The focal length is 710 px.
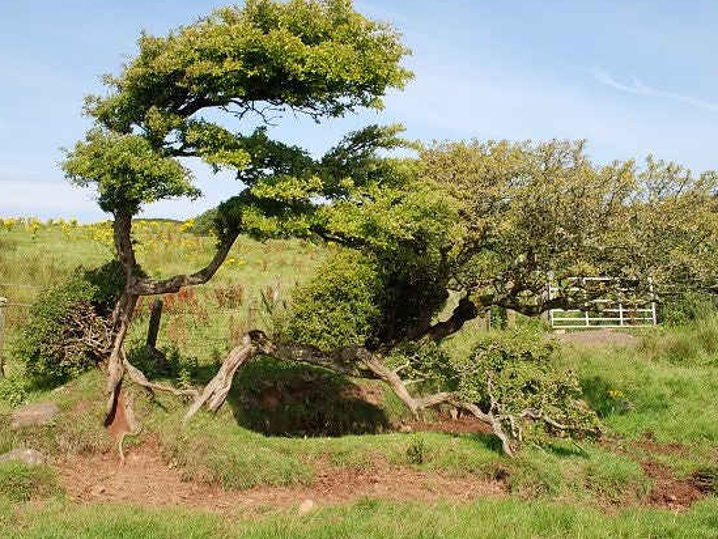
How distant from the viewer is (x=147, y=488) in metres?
9.23

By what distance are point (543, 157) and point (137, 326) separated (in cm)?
1026

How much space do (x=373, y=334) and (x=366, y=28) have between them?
5.97 meters

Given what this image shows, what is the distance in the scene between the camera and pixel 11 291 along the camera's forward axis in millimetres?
18111

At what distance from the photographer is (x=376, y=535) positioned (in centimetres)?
685

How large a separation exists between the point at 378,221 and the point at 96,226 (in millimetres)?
21261

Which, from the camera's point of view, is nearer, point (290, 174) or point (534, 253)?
point (290, 174)

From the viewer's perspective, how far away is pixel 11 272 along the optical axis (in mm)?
19755

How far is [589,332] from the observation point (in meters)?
22.8

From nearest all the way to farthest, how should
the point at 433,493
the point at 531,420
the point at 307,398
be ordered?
the point at 433,493 < the point at 531,420 < the point at 307,398

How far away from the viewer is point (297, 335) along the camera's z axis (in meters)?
12.7

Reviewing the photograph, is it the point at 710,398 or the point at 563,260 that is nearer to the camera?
the point at 563,260

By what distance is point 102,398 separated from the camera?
37.8 feet

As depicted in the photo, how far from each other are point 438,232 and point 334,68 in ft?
10.0

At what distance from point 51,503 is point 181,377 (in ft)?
14.8

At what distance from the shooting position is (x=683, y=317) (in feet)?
82.0

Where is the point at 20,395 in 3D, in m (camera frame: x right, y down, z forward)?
(-5.69, 2.12, 11.93)

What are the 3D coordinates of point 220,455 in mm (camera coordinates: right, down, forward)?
(-1892, 2543, 9676)

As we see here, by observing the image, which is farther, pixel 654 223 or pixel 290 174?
pixel 654 223

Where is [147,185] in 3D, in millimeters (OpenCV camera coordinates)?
(-3091, -1231, 10322)

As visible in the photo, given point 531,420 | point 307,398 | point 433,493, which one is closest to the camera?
point 433,493

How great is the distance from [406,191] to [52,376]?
7156 mm

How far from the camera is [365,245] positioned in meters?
11.6
